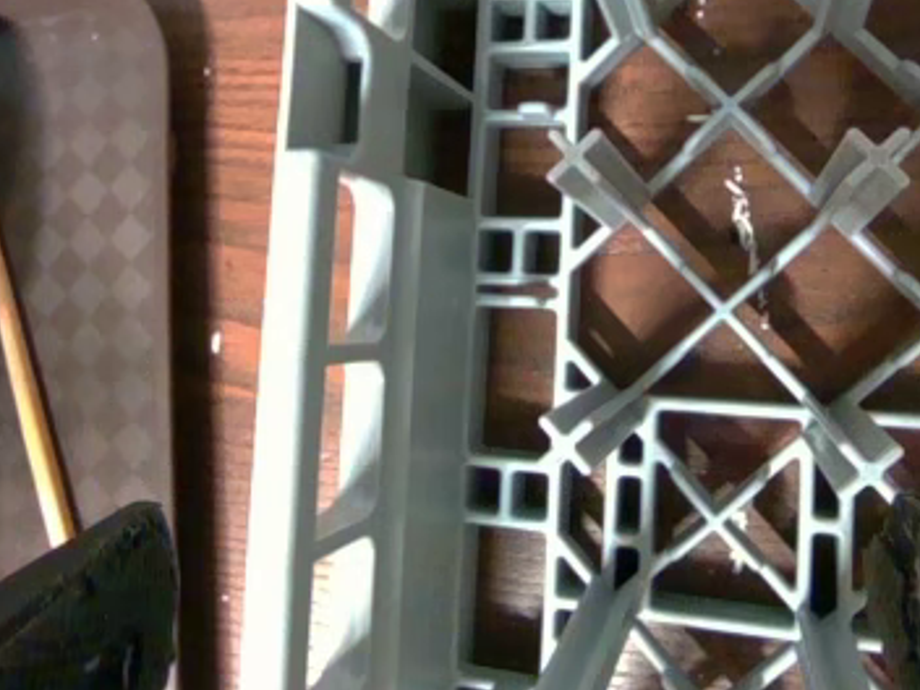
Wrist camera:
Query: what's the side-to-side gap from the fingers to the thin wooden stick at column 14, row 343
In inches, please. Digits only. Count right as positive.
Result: -6.9
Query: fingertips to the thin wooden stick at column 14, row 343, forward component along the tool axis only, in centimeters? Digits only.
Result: 18.6
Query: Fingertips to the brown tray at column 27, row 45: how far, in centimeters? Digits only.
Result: 30.2
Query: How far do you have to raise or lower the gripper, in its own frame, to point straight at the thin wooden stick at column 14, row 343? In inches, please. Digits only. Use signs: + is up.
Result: -3.1
